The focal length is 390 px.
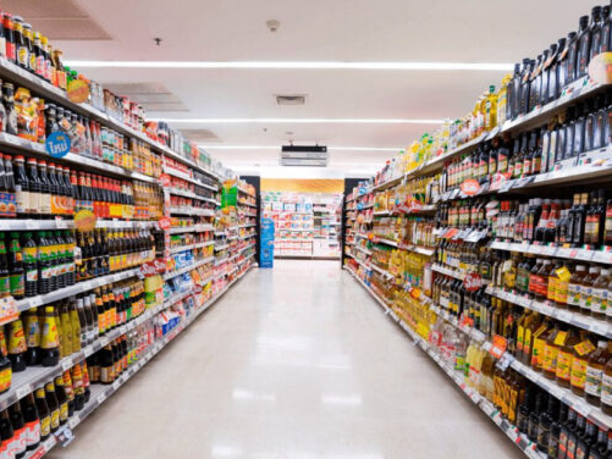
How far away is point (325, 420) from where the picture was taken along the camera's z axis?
2824 mm

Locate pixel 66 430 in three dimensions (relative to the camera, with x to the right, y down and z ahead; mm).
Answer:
(-1404, 1178, 2198)

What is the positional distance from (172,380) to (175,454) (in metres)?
1.13

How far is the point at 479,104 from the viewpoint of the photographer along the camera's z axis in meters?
3.37

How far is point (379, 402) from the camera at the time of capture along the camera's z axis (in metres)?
3.14

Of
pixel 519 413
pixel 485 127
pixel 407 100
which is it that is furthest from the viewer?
pixel 407 100

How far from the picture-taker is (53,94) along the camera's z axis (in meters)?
2.28

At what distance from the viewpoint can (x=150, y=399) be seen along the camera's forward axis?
2.99 metres

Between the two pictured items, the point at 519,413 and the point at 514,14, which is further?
the point at 514,14

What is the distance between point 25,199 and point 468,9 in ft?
14.5

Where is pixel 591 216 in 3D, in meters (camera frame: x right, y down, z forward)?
(1.42, -0.06, 2.06)

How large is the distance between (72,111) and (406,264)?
13.3 feet

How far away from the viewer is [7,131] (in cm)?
191

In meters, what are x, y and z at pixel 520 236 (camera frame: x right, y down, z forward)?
(1.37, 0.04, 2.62)

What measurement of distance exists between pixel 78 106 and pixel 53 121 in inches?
13.0

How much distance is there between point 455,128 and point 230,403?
10.4 feet

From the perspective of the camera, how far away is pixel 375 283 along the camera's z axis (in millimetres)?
7324

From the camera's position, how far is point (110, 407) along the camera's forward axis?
2.85 m

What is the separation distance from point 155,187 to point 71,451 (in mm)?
2432

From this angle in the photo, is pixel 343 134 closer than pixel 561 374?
No

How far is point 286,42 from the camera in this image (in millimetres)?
4912

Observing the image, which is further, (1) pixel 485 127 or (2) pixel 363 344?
(2) pixel 363 344

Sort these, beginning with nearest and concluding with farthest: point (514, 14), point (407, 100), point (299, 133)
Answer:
1. point (514, 14)
2. point (407, 100)
3. point (299, 133)
